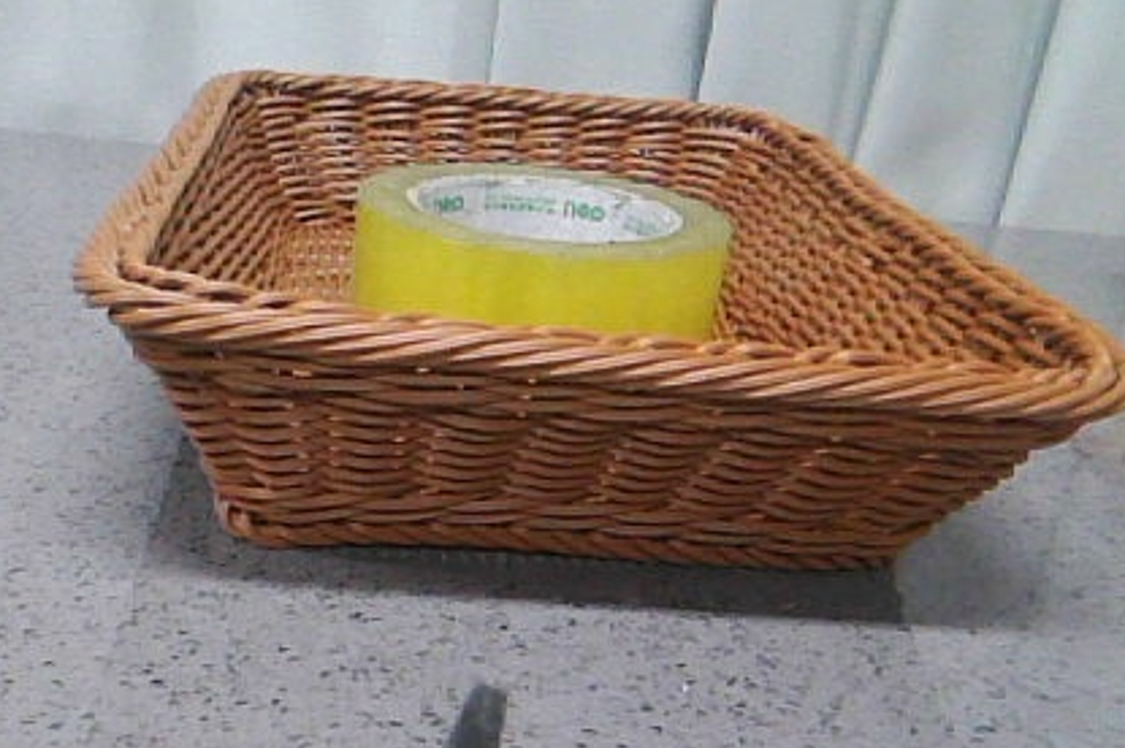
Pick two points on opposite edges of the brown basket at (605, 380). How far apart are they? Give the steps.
Actual size ≈ 23.7 cm
Edges: (87, 301), (1121, 343)
Size in pixels = √((1121 − 87)² + (343 − 301)²) = 1035 px
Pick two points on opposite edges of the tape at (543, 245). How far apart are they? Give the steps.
Actual size ≈ 10.4 cm
Edges: (356, 233), (724, 264)
Size in pixels = √((724 − 356)² + (264 − 233)²) = 369 px
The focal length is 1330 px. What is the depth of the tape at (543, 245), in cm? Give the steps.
Distance from the camera = focal length × actual size ÷ size in pixels = 1330 × 10.4 ÷ 369 = 37.5 cm
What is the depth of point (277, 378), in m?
0.276
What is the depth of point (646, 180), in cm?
57.3
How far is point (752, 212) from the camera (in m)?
0.536
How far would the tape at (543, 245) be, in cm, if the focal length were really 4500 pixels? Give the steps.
Distance from the camera = focal length × actual size ÷ size in pixels = 4500 × 10.4 ÷ 369 = 126.8 cm
